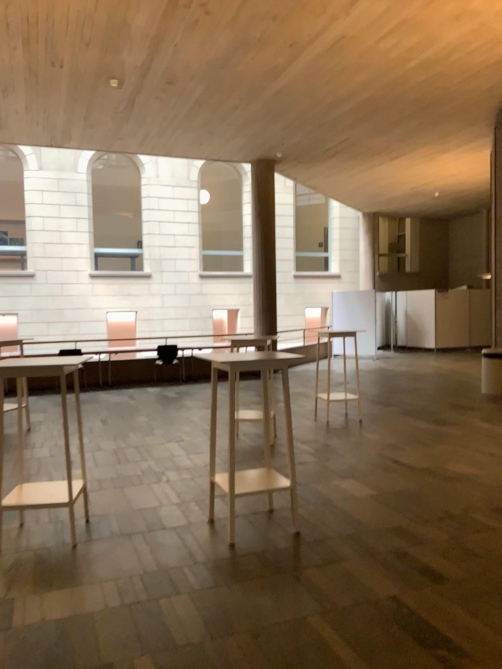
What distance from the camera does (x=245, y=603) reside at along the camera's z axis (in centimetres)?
280

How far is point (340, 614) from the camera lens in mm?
2691

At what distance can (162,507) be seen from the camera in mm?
4176

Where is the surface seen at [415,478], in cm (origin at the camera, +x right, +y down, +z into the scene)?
(139, 124, 473)

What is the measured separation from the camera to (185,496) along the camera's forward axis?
14.4ft

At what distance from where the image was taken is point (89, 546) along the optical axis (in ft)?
11.5

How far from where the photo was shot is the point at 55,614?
8.98ft

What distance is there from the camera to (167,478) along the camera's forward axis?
4.84 m

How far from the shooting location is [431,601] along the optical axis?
281 cm

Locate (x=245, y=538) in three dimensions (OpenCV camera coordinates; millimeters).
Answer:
(-40, 1326, 3580)

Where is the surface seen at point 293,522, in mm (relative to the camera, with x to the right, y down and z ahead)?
(280, 1305, 3812)

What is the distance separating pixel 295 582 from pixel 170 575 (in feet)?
2.31

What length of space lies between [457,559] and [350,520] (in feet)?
2.61

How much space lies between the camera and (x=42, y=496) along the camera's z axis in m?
3.63
